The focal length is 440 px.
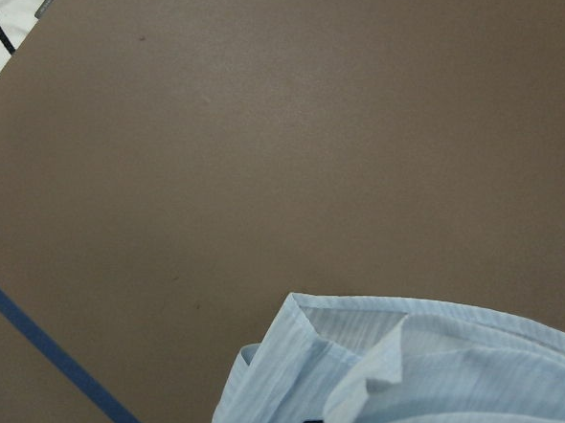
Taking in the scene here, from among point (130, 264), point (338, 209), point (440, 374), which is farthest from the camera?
point (130, 264)

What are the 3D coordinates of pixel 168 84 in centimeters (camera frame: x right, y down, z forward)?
(-7.2, -8.0, 27.9)

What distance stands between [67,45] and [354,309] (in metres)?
0.255

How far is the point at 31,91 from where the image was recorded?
299 millimetres

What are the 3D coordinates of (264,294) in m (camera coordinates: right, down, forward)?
(-0.010, 0.045, 0.242)

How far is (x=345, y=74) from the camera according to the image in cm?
25.6

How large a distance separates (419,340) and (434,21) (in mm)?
176

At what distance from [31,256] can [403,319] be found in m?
0.224

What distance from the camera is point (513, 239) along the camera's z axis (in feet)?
0.721

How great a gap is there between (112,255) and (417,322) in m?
0.176

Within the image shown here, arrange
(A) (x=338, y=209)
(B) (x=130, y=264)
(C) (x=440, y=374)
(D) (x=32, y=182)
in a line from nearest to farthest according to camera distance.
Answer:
(C) (x=440, y=374) → (A) (x=338, y=209) → (B) (x=130, y=264) → (D) (x=32, y=182)

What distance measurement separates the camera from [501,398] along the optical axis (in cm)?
20.6

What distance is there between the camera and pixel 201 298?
24.9 cm

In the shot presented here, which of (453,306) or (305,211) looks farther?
(305,211)

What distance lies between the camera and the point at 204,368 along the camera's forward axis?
242 mm

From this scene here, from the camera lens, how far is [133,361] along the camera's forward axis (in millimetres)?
251

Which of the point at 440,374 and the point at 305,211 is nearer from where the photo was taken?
the point at 440,374

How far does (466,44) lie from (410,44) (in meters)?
0.030

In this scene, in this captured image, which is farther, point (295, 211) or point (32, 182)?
point (32, 182)

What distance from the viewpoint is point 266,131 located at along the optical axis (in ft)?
0.851

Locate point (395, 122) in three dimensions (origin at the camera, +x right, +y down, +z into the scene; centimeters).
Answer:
(6.3, -4.9, 24.4)

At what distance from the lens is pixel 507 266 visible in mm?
217

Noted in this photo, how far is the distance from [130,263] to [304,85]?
0.146 metres
